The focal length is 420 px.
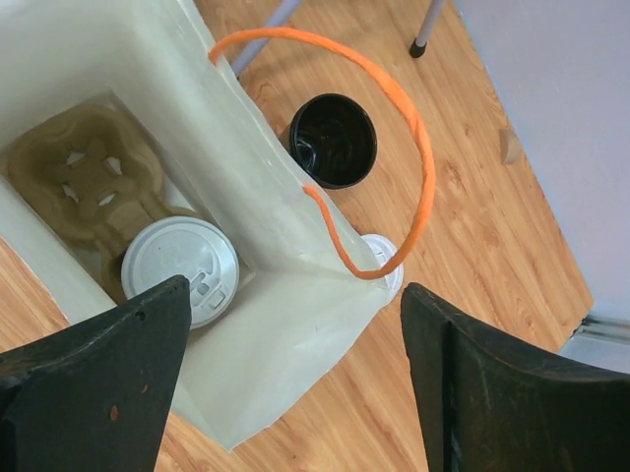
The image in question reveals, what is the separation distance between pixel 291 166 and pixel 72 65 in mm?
161

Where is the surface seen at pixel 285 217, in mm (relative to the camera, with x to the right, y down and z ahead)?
(-18, -11, 257)

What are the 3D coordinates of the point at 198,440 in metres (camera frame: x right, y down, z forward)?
(-0.121, 0.212, 0.436)

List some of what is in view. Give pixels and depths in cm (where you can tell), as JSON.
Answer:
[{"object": "loose white lid", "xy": [384, 258]}, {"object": "open black cup", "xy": [333, 139], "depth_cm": 44.0}, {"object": "brown carrier", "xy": [87, 178], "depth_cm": 39.2}]

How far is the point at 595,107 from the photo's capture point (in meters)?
0.554

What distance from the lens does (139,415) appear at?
0.341ft

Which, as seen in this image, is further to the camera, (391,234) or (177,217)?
(391,234)

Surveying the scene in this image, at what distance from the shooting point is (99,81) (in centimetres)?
30.9

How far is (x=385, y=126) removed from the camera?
55.0 centimetres

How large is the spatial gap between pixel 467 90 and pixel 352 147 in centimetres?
28.9

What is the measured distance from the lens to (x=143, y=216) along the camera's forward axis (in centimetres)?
37.5

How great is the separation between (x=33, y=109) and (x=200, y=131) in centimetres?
13.1

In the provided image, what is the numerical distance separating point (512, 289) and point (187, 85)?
589 millimetres

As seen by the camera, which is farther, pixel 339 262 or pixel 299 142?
pixel 299 142

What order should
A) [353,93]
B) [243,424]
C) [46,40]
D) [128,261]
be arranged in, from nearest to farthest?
[243,424] < [46,40] < [128,261] < [353,93]

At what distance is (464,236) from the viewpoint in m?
0.609

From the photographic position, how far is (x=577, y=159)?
614 mm

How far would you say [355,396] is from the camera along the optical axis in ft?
1.714
